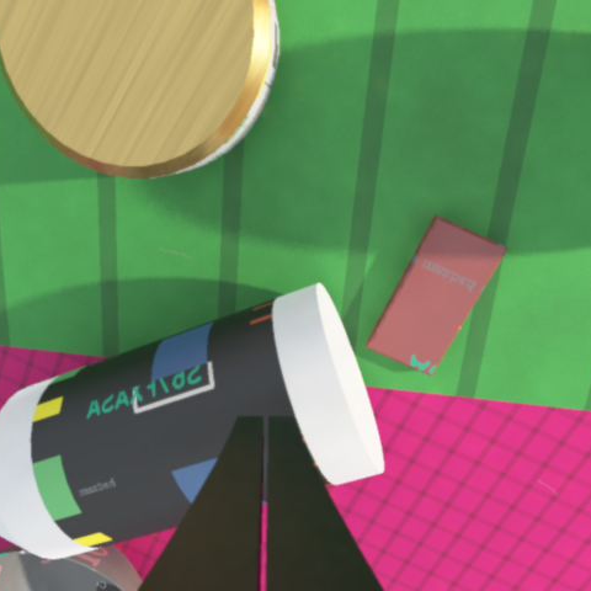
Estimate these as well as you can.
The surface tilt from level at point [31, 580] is 48 degrees.
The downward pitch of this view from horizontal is 73 degrees.
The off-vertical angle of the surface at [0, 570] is 35 degrees.
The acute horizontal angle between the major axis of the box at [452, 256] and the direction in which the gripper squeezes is 67 degrees.
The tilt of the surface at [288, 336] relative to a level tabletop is 54 degrees.
